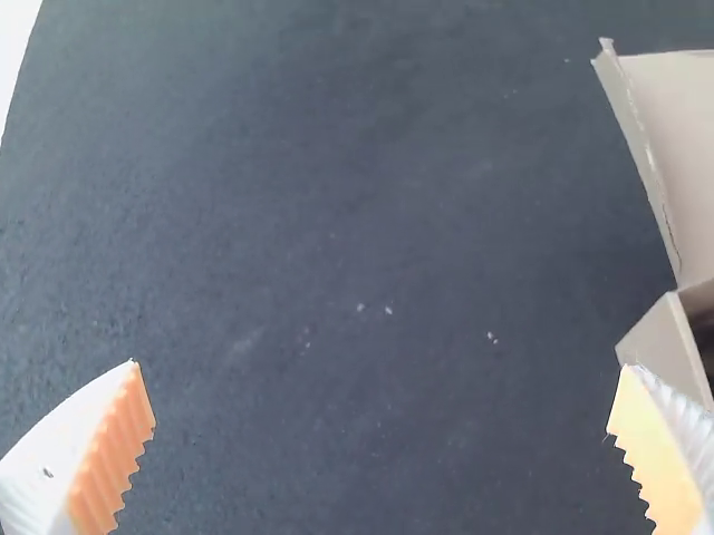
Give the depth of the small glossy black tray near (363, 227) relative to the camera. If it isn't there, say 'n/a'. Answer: n/a
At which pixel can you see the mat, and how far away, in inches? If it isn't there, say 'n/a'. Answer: (335, 223), 14.8 inches
